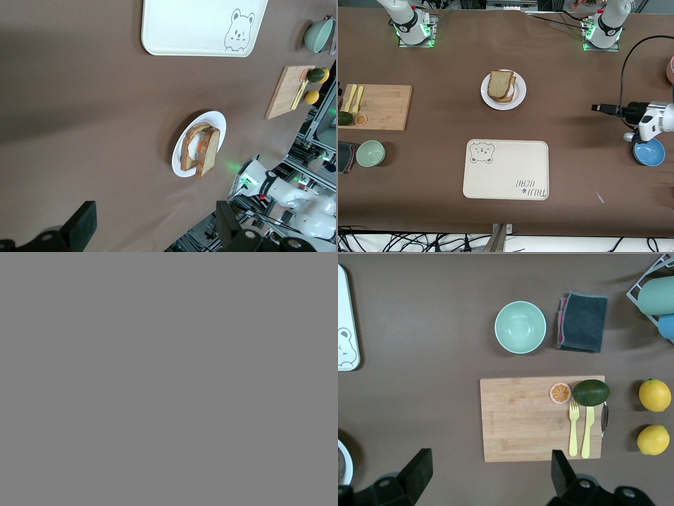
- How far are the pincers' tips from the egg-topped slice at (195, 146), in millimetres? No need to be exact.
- About 423 mm straight-line.
